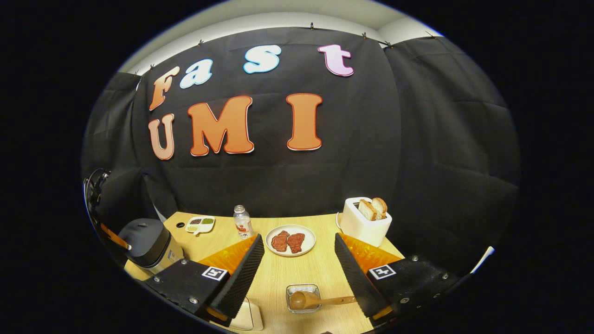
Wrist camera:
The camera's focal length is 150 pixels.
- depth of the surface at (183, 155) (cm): 59.7
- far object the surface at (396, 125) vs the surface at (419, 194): surface at (396, 125)
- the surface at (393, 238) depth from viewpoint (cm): 67.1
